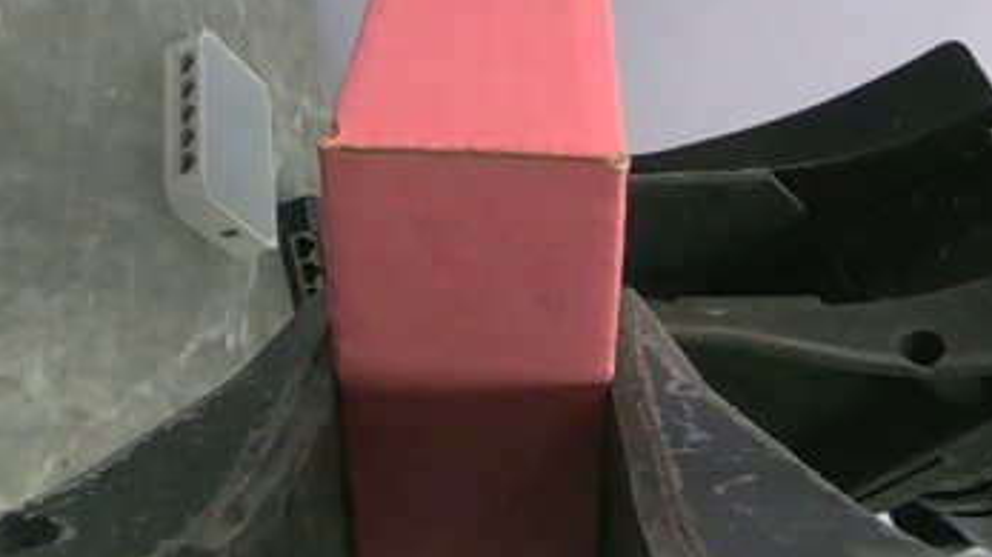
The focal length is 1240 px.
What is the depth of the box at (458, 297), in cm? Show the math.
Actual size ≈ 2.6 cm
Edges: (327, 297), (621, 297)
Size in the image = 621 - 327 = 294 px
Distance from the camera = focal length · actual size / size in the image = 1240 · 2.6 / 294 = 11.0 cm
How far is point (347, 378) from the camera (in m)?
0.109
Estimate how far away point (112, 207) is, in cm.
55.0
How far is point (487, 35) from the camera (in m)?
0.118
